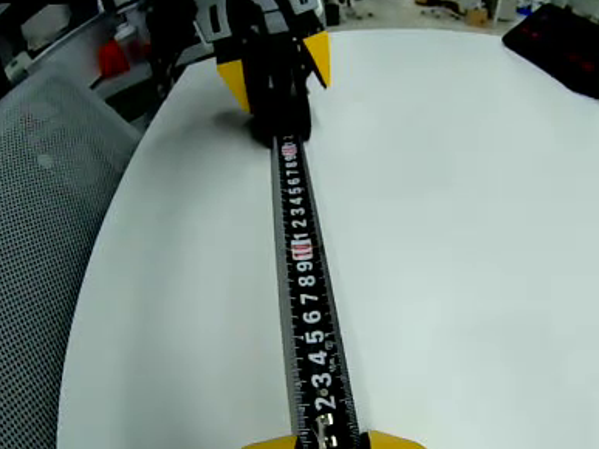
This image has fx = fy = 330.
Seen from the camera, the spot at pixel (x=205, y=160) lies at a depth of 26.3 centimeters.
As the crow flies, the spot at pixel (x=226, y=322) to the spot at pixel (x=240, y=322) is 0.8 centimeters.
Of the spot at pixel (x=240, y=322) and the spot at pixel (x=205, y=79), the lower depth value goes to the spot at pixel (x=240, y=322).
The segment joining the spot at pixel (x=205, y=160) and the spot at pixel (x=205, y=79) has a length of 23.3 centimeters.
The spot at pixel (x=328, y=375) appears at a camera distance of 12.4 centimeters.
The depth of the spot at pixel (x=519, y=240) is 16.1 centimeters.
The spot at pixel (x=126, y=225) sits 22.9 centimeters from the camera.
